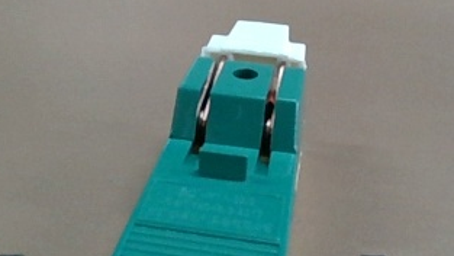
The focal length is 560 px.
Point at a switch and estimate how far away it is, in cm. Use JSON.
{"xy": [208, 220], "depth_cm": 15.2}
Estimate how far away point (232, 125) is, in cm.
18.2
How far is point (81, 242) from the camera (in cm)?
18.4
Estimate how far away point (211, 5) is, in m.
0.412
